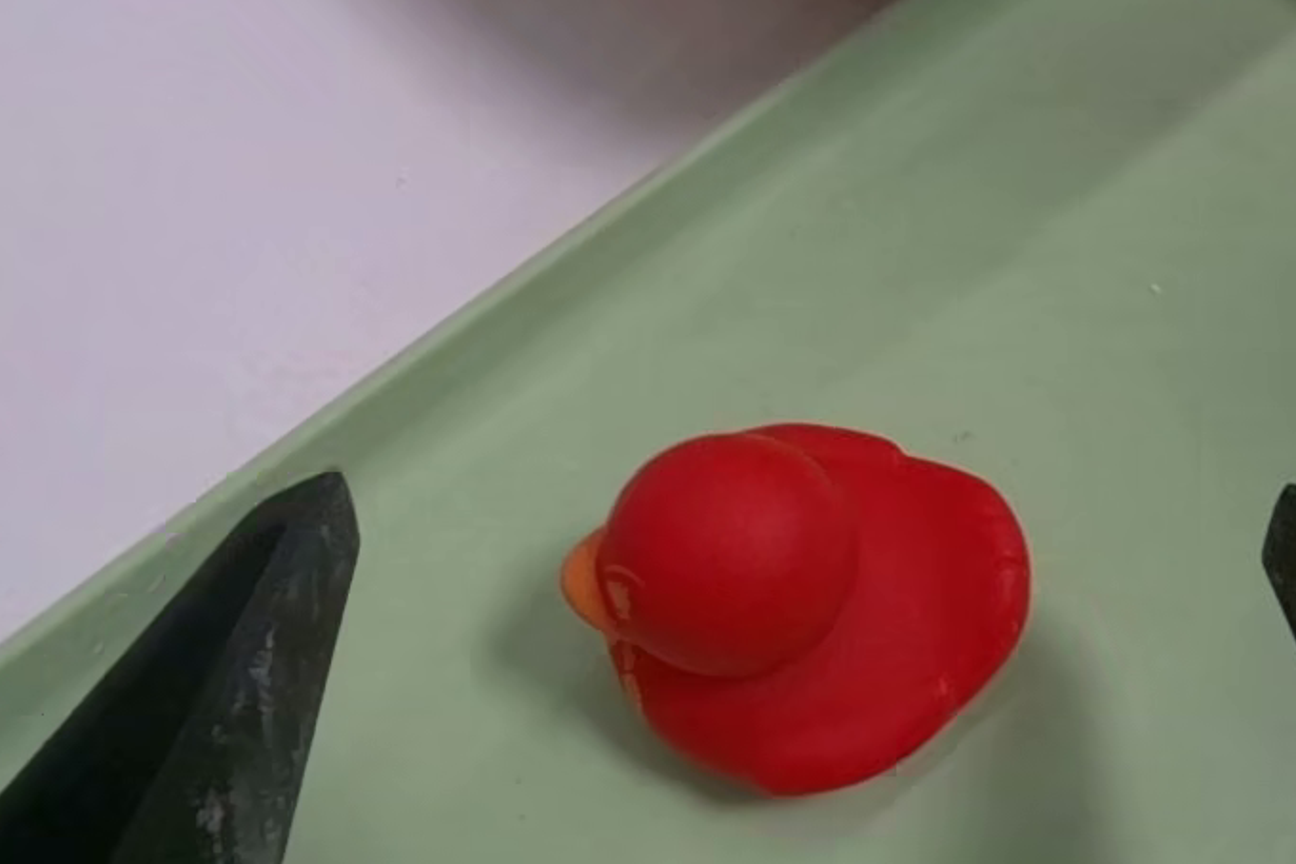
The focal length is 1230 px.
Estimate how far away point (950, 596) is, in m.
0.14
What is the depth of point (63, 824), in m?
0.08
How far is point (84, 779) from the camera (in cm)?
8.2
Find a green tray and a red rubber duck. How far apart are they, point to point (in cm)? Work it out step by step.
Green tray: at (1192, 231), depth ≈ 18.6 cm
Red rubber duck: at (794, 583), depth ≈ 12.8 cm
Offset across the image ≈ 8.3 cm
Depth offset = 18.6 − 12.8 = 5.8 cm
Straight-line distance = √(offset across the image² + depth offset²) = √(8.3² + 5.8²) = 10.1 cm
